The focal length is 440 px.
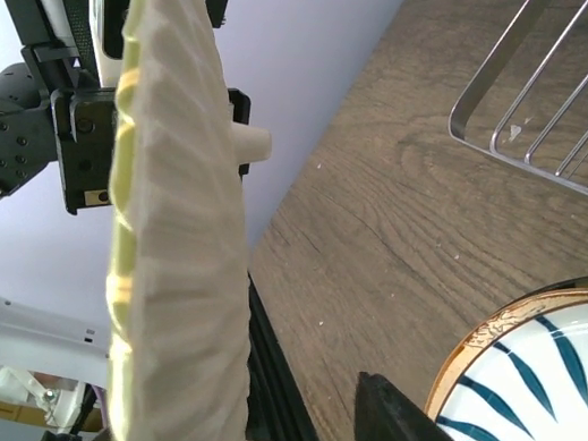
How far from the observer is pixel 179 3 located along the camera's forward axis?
6.6 centimetres

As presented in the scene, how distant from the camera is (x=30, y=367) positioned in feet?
1.37

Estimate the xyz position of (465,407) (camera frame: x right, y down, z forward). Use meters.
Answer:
(0.106, 0.116, 0.273)

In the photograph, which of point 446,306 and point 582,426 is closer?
point 582,426

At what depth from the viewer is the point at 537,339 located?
0.837ft

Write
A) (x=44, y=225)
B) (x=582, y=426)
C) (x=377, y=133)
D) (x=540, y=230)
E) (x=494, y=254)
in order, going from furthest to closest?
(x=44, y=225)
(x=377, y=133)
(x=494, y=254)
(x=540, y=230)
(x=582, y=426)

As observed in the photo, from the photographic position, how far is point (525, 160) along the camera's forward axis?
0.36 metres

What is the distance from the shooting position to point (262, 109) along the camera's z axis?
73.0 centimetres

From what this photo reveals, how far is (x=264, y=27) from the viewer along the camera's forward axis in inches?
26.95

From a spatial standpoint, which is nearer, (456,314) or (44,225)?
(456,314)

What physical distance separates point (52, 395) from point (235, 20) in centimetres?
121.0

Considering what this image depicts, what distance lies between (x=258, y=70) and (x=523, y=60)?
40.5 centimetres

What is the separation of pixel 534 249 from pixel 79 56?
327mm

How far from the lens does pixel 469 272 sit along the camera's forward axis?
0.36 metres

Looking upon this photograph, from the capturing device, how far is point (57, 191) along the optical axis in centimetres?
67.4

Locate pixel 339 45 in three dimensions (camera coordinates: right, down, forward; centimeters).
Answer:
(7.2, -28.0, 72.7)

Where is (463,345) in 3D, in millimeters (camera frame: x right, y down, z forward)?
(110, 81, 288)

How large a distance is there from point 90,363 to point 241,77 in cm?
47.5

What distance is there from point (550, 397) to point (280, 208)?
1.724 feet

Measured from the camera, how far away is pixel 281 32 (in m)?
0.69

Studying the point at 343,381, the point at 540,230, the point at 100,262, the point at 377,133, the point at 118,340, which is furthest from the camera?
the point at 100,262

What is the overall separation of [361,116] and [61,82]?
42.6 cm

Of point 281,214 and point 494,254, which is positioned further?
point 281,214
